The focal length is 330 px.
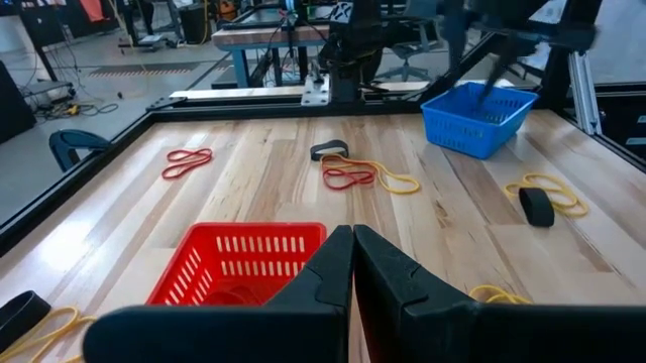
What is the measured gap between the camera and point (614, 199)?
0.361m

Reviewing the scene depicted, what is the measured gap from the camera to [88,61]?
4696 millimetres

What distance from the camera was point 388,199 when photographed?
15.10 inches

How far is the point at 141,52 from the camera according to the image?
5.089 meters

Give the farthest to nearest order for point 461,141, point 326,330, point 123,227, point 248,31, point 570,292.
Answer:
1. point 248,31
2. point 461,141
3. point 123,227
4. point 570,292
5. point 326,330

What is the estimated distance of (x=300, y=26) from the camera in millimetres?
1496

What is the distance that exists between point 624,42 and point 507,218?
2758 mm

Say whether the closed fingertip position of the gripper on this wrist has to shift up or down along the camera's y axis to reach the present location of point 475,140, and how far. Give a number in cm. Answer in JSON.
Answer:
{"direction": "up", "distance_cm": 7.7}

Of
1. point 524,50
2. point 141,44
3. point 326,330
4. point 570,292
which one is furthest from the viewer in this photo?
point 141,44

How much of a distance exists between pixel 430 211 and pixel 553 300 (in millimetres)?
138

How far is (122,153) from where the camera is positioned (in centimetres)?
51.4

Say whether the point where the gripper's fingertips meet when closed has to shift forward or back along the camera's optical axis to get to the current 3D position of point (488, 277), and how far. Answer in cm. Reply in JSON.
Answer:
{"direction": "forward", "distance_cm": 17.2}

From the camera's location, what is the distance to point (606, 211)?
0.344 meters

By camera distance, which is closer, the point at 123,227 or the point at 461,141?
the point at 123,227

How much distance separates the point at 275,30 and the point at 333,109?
1.088 meters

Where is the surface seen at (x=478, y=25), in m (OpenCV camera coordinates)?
(0.163, -0.169, 0.344)

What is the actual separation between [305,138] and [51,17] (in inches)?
190.62

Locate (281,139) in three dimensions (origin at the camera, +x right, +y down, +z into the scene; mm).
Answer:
(-71, -72, 527)

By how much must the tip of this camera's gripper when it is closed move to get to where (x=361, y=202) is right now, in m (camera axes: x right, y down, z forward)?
(0.032, 0.002, 0.271)

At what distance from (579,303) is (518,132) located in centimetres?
32.3

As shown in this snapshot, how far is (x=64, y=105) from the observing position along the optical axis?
334.6 centimetres

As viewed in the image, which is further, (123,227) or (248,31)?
(248,31)

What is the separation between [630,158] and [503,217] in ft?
0.775

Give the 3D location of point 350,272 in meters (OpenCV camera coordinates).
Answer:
(0.006, 0.019, 0.072)

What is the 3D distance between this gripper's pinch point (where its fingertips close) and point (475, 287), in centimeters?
21.2

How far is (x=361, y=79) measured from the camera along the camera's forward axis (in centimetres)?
58.4

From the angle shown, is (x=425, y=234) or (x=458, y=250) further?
(x=425, y=234)
